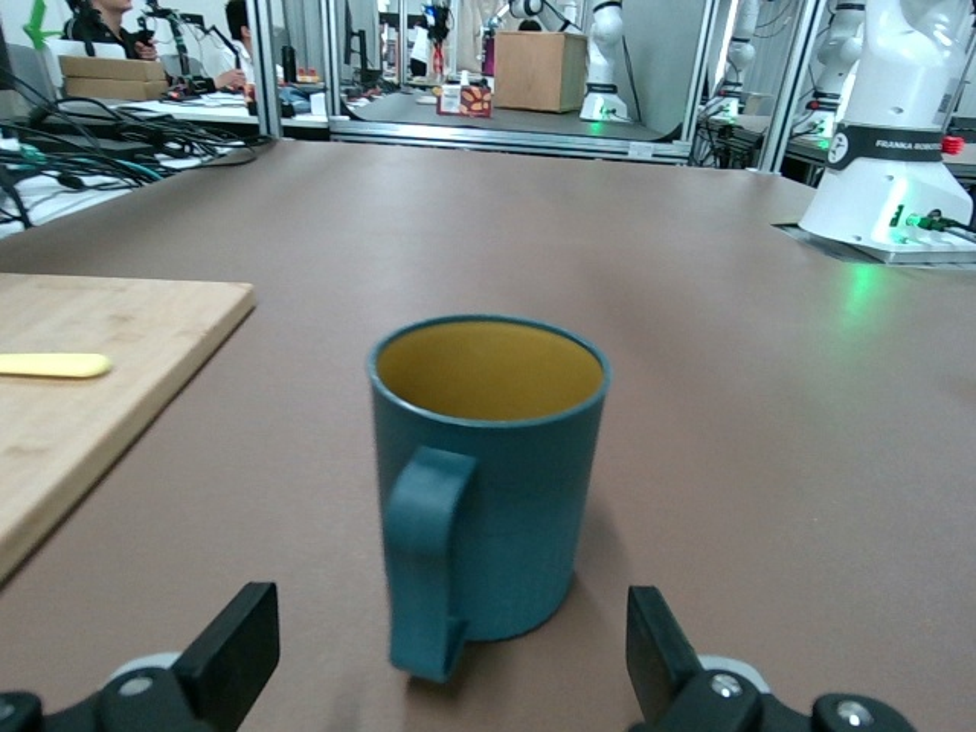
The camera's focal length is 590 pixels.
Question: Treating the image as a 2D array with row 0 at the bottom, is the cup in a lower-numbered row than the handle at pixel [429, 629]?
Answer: No

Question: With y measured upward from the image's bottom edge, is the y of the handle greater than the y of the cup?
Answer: No

